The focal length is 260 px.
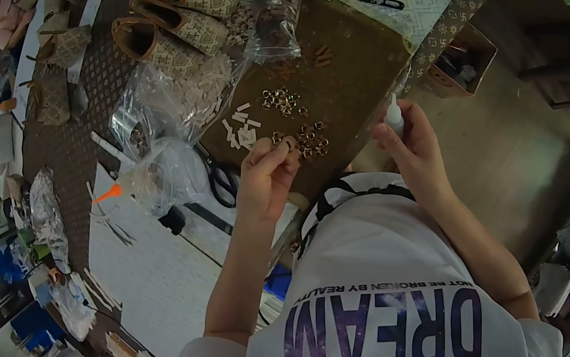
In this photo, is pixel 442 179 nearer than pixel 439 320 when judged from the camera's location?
No

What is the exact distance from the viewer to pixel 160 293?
78.7cm

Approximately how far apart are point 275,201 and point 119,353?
5.230 feet

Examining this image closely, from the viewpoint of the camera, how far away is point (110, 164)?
27.92 inches

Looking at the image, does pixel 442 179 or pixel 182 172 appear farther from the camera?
pixel 182 172

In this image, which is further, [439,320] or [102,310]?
[102,310]

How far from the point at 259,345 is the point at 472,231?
0.265 metres

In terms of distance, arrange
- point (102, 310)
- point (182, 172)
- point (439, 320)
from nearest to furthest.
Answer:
point (439, 320) < point (182, 172) < point (102, 310)

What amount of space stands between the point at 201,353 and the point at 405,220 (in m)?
0.306

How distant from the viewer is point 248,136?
56.2 cm

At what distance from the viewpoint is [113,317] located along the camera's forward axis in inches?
38.64

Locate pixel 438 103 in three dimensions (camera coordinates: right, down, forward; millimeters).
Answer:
(755, -399, 1099)

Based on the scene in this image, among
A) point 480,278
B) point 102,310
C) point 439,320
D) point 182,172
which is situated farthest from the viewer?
point 102,310

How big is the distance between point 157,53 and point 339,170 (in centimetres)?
43.8

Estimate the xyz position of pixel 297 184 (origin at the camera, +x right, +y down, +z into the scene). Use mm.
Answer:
(28, 14, 566)

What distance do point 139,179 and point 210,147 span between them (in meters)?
0.196

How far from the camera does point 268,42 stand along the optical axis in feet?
1.579

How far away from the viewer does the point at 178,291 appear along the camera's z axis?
757 mm

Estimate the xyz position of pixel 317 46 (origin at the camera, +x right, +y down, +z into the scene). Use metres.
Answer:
(0.064, -0.271, 0.481)

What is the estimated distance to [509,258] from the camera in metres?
0.230

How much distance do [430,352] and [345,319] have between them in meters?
0.079

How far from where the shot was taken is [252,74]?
52.5cm

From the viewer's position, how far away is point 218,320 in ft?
1.141
